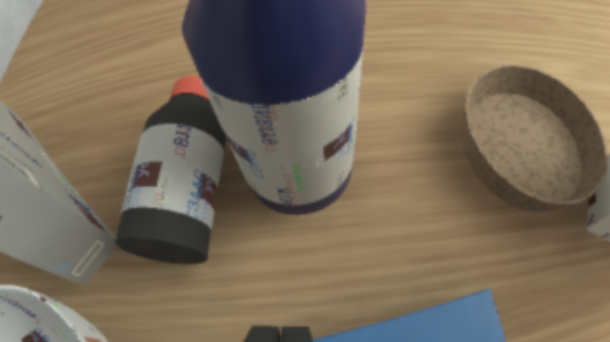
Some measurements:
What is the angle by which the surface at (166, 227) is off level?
approximately 29 deg
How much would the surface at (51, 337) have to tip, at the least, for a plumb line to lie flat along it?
approximately 44 deg
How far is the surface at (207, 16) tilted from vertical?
approximately 30 deg
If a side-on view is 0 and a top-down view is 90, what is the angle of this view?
approximately 62 deg
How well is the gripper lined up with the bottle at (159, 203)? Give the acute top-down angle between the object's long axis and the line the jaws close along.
approximately 87 deg
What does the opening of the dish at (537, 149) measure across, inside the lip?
approximately 0.099 meters
